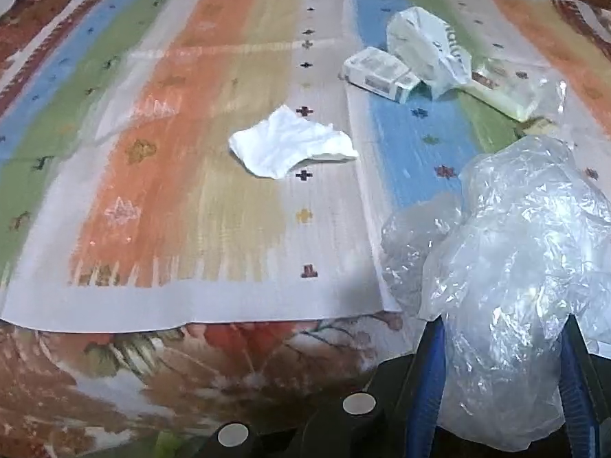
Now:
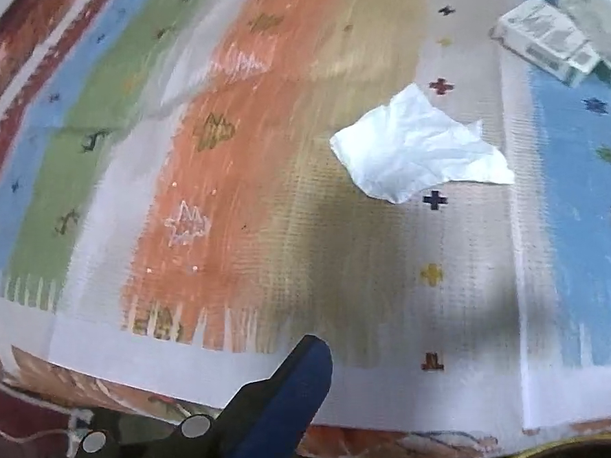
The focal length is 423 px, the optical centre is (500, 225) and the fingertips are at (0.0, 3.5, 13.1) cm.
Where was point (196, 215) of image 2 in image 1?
[129, 205]
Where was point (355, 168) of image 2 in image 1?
[246, 157]
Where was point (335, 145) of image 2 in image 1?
[231, 142]
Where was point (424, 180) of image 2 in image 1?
[294, 157]
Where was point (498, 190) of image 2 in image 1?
[348, 164]
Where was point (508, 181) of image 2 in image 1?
[354, 156]
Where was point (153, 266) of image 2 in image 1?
[95, 240]
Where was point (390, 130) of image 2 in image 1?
[269, 135]
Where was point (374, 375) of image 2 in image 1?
[267, 285]
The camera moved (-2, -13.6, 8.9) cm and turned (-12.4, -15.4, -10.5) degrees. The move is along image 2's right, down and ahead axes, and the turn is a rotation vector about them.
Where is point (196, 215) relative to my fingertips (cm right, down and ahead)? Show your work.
Same point in image 1: (129, 205)
Lens distortion: too large to triangulate
Depth ≈ 25.4 cm
Right of the camera ≈ -22.5 cm
Down from the camera ≈ -0.7 cm
Offset = (right, down, depth) - fingertips = (-22.5, -0.7, 25.4) - (0.0, 3.5, 13.1) = (-22.5, -4.2, 12.3) cm
Between the fingers? no
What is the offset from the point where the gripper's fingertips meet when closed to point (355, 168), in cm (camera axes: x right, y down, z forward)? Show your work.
Same point in image 1: (246, 157)
Lens distortion: too large to triangulate
Depth ≈ 28.0 cm
Right of the camera ≈ -10.0 cm
Down from the camera ≈ -3.9 cm
Offset = (right, down, depth) - fingertips = (-10.0, -3.9, 28.0) - (0.0, 3.5, 13.1) = (-10.0, -7.4, 14.9) cm
Between the fingers? no
